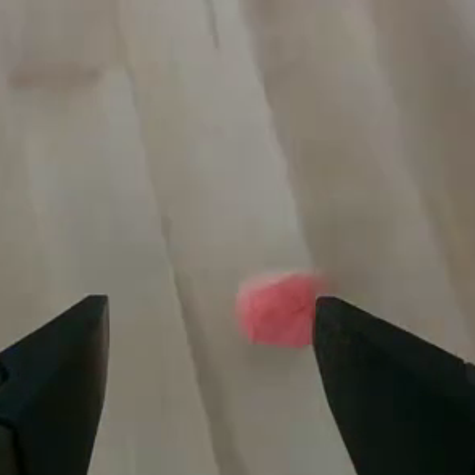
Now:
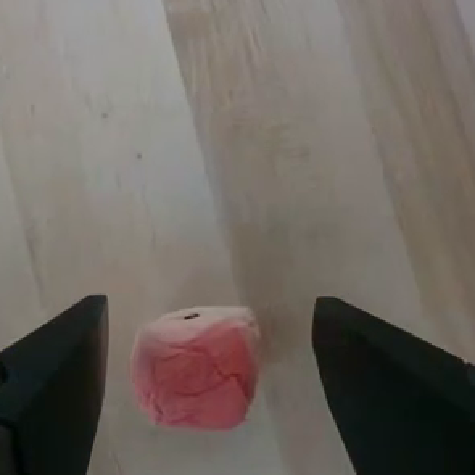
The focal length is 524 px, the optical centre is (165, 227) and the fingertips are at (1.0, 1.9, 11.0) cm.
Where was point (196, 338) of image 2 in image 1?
[278, 290]
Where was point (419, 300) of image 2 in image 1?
[443, 269]
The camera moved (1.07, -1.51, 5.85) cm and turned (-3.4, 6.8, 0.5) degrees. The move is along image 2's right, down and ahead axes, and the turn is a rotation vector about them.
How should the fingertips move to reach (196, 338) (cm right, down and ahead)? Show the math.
In image 1: (278, 290)
Lens distortion: small
Corrected for the turn = (278, 290) rotated by (3.4, -6.8, -0.5) degrees = (214, 257)
Parallax in y = 257 - 338 = -81 px
Pixels from centre = 257 - 227 = 30 px
Depth = (focal length * move down - pixels from centre * move ahead) / parallax = (524 * (-1.51) - 30 * 5.85) / (-81) = (-791.24 - 175.5) / (-81) = -966.74 / (-81) = 11.9 cm
Right of the camera = (x - centre x) * depth / focal length = (196 - 165) * 11.9 / 524 = 0.7 cm
Down from the camera = (y - centre y) * depth / focal length = (338 - 227) * 11.9 / 524 = 2.5 cm
Offset = (right, down, depth) - fingertips = (0.7, 2.5, 11.9) - (1.0, 1.9, 11.0) = (-0.3, 0.6, 0.9) cm
Would the fingertips close on that exact spot? maybe
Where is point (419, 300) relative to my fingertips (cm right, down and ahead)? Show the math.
In image 1: (443, 269)
Lens distortion: small
Corrected for the turn = (443, 269) rotated by (3.4, -6.8, -0.5) degrees = (367, 234)
Parallax in y = 234 - 300 = -66 px
Pixels from centre = 234 - 227 = 7 px
Depth = (focal length * move down - pixels from centre * move ahead) / parallax = (524 * (-1.51) - 7 * 5.85) / (-66) = (-791.24 - 40.95) / (-66) = -832.19 / (-66) = 12.6 cm
Right of the camera = (x - centre x) * depth / focal length = (419 - 165) * 12.6 / 524 = 6.1 cm
Down from the camera = (y - centre y) * depth / focal length = (300 - 227) * 12.6 / 524 = 1.8 cm
Offset = (right, down, depth) - fingertips = (6.1, 1.8, 12.6) - (1.0, 1.9, 11.0) = (5.1, -0.1, 1.6) cm
Would the fingertips close on that exact spot? no
